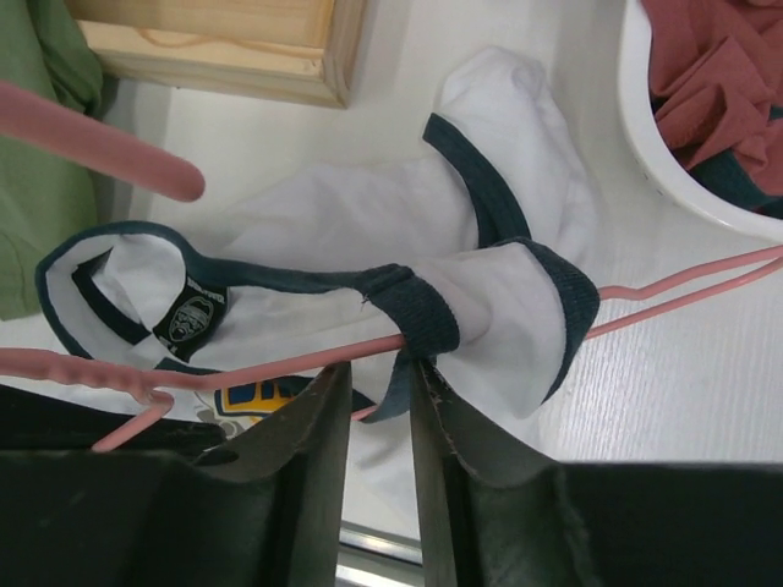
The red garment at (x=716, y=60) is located 21 cm from the end effector's fingertips.
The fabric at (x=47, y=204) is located 28 cm from the end effector's fingertips.
